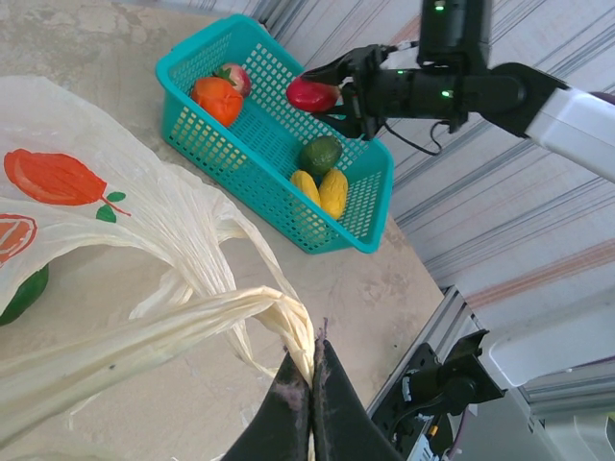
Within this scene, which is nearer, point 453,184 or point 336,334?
point 336,334

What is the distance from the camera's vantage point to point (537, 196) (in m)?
0.667

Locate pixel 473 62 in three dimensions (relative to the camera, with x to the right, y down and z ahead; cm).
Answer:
(17.4, -16.9, 38.0)

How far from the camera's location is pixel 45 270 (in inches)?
12.27

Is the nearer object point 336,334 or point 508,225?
point 336,334

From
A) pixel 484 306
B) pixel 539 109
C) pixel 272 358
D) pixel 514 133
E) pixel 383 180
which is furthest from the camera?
pixel 484 306

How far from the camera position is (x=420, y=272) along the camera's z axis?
74.9 centimetres

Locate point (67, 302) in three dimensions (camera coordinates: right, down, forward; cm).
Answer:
(-21.8, 6.8, 34.3)

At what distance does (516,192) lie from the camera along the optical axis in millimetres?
686

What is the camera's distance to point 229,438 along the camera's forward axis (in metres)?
0.378

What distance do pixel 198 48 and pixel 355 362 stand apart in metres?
0.470

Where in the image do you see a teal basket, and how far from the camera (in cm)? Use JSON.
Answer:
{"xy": [231, 154], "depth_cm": 44.3}

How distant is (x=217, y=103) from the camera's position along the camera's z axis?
19.85 inches

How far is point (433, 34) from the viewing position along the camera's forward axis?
383mm

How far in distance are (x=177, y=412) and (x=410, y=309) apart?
1.456 feet

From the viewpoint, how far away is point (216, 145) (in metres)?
0.442

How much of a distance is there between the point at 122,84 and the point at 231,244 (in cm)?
26.3

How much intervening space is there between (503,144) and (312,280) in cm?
43.5
